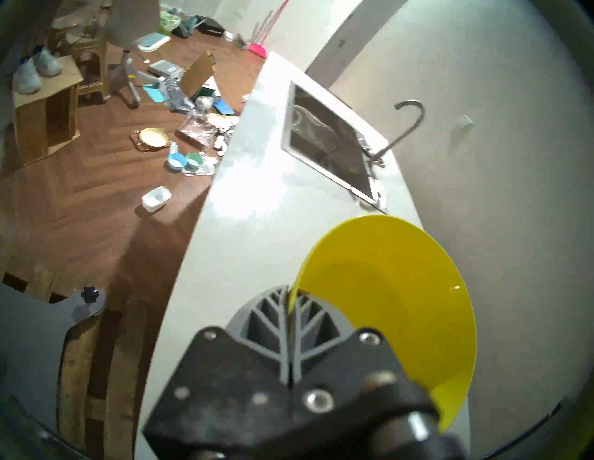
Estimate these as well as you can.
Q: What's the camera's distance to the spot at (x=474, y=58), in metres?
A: 1.078 metres
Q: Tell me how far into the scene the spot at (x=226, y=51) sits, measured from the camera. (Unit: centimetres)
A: 283.6 centimetres
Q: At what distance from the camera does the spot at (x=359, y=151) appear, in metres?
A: 0.933 metres
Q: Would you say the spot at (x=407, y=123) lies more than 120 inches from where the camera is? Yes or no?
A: No
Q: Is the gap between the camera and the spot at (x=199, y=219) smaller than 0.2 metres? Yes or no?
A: No
